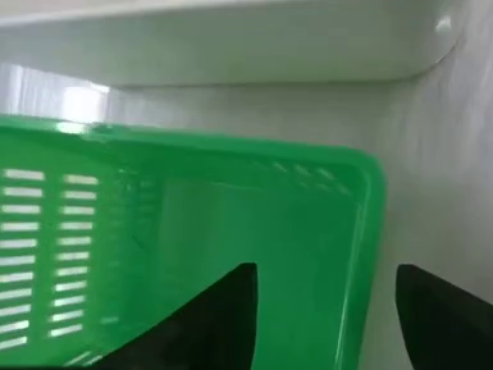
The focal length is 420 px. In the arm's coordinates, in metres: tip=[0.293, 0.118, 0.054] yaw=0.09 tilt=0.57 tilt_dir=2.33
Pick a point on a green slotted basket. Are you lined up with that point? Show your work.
Green slotted basket: pixel (133, 231)
Spot straight below the gripper: (369, 269)
Offset right in the picture ≈ -0.110 m
Offset up in the picture ≈ 0.016 m
Picture right, in the arm's axes = (cos(yaw), sin(yaw)) = (cos(0.09), sin(0.09)) = (0.996, 0.090)
Picture up, in the arm's axes = (-sin(yaw), cos(yaw)) = (-0.090, 0.996)
Move = offset right × picture right + offset up × picture up = -0.110 × (0.996, 0.090) + 0.016 × (-0.090, 0.996) = (-0.111, 0.006) m
Goal = tip + move = (0.293, 0.118) + (-0.111, 0.006) = (0.182, 0.124) m
Distance to move = √((-0.111)² + 0.006²) = 0.111 m
Lined up (within 0.02 m)? 0.111 ≥ 0.02, so no
